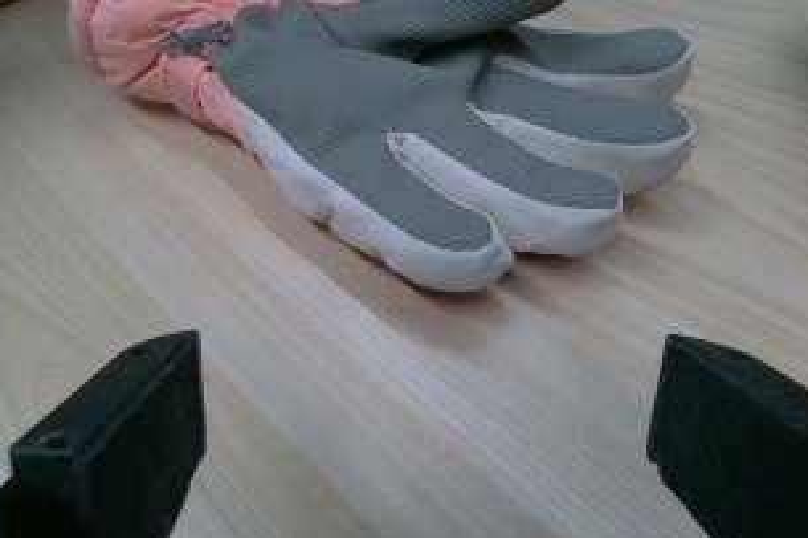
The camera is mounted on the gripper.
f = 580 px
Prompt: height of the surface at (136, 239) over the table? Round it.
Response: About 0.00 m

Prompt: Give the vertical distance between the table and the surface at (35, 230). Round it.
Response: About 0.00 m

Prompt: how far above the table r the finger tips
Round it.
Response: About 0.04 m

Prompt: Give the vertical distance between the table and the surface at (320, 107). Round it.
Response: About 0.03 m

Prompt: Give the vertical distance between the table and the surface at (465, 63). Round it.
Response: About 0.03 m

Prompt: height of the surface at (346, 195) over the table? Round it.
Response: About 0.02 m

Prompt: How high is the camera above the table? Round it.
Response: About 0.14 m

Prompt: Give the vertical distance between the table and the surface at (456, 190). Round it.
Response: About 0.02 m

